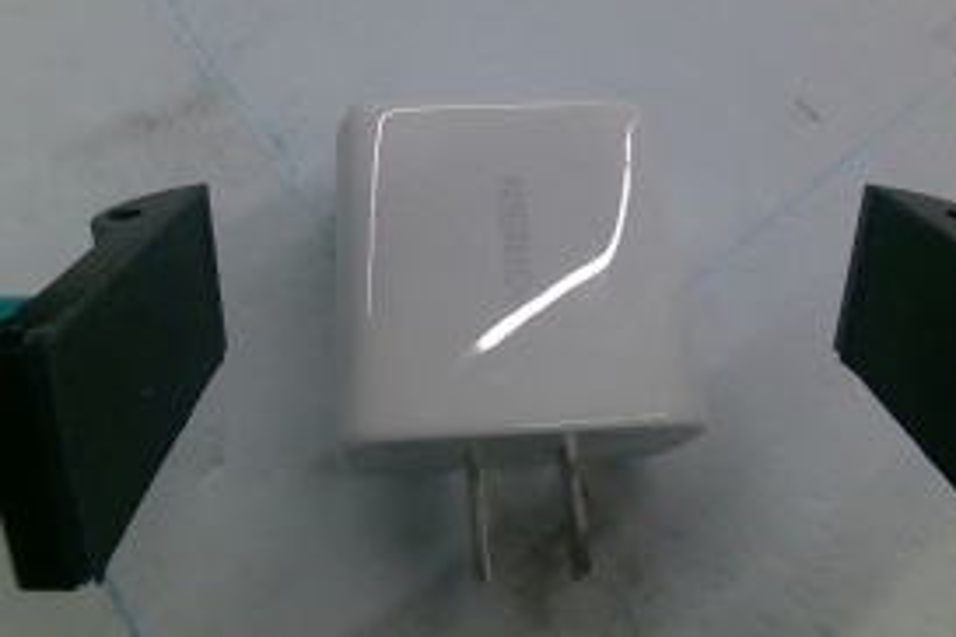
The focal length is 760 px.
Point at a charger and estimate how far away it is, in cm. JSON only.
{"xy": [516, 348], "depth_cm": 9.5}
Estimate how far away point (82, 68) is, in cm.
14.2
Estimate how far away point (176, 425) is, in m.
0.087
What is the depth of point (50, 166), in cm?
13.3
